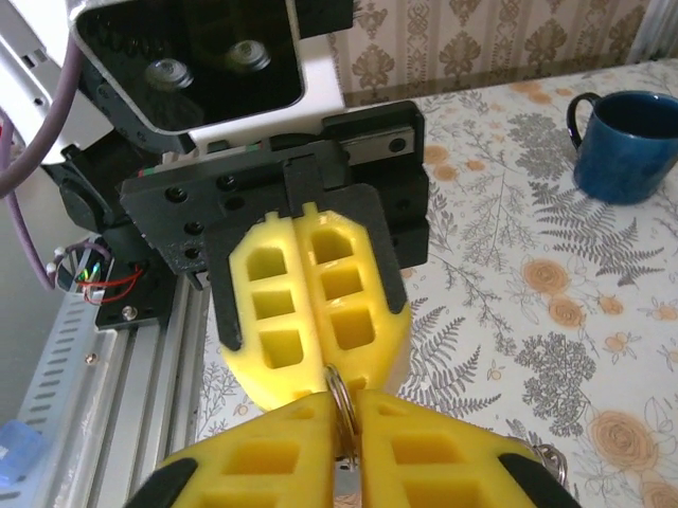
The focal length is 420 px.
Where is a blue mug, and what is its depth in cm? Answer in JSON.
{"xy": [627, 152], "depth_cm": 38.5}
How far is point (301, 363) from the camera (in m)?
0.10
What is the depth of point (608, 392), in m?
0.31
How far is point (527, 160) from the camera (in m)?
0.50
